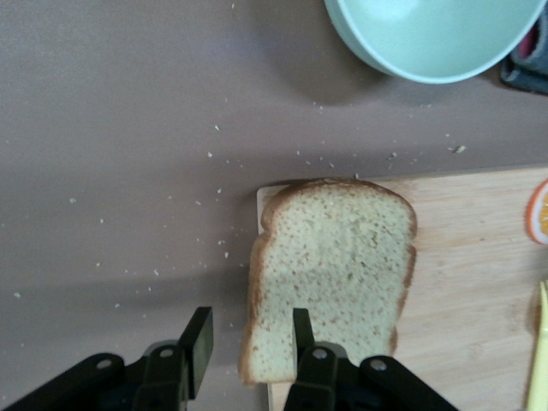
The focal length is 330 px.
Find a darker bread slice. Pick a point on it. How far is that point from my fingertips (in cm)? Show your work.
Where the fingertips would meet: pixel (254, 327), depth ≈ 16.4 cm
Darker bread slice: pixel (334, 252), depth ≈ 20.6 cm
Ahead = object depth - fingertip depth = 20.6 - 16.4 = 4.2 cm
Right of the fingertips ≈ 4.7 cm
Down from the fingertips ≈ -3.2 cm
Distance = √(ahead² + right² + down²) = √(4.2² + 4.7² + (-3.2)²) = 7.1 cm
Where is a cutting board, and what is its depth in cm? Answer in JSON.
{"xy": [467, 324], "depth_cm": 27.0}
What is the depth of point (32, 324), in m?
0.211
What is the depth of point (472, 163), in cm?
24.5
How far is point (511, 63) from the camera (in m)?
0.219
